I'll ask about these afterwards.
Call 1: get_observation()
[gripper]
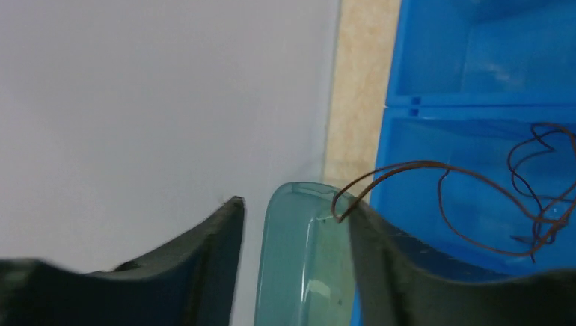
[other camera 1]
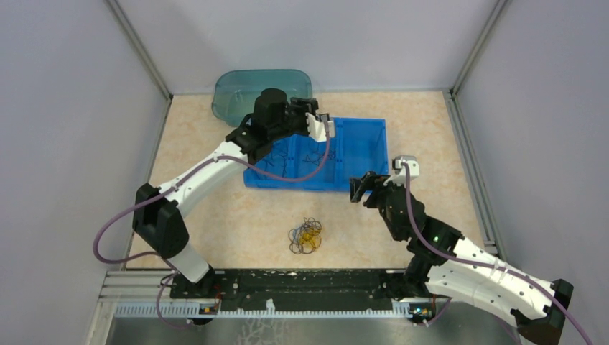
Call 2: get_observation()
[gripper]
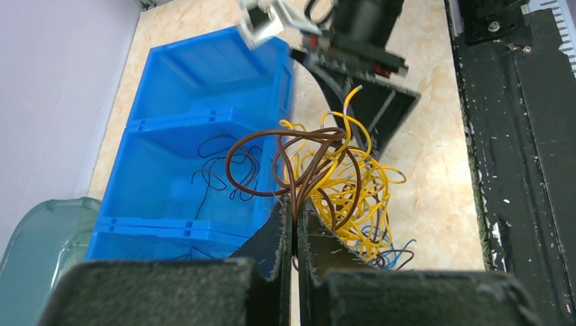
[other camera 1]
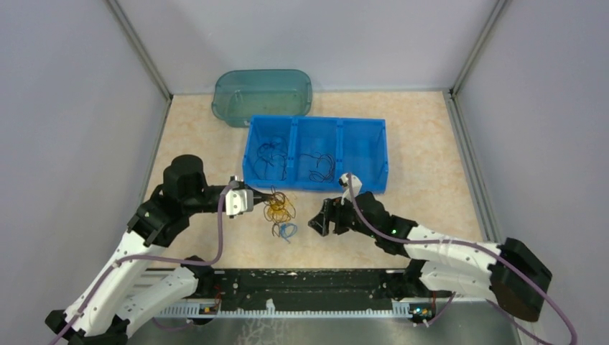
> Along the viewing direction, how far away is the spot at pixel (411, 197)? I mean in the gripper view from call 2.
40.0 cm
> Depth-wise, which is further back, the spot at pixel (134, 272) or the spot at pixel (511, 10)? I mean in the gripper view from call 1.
the spot at pixel (511, 10)
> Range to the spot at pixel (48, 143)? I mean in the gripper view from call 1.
39.9 cm
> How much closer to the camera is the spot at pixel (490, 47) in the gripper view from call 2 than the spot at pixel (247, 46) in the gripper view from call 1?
10.1 cm
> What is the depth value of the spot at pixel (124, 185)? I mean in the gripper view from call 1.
44.5 cm
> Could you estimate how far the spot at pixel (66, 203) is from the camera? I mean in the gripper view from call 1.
41.3 cm
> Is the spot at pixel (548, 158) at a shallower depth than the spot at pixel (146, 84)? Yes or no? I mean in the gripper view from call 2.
yes
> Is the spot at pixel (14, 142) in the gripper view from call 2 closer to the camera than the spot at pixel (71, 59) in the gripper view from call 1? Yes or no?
no
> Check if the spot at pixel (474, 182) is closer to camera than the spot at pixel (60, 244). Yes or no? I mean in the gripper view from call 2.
yes
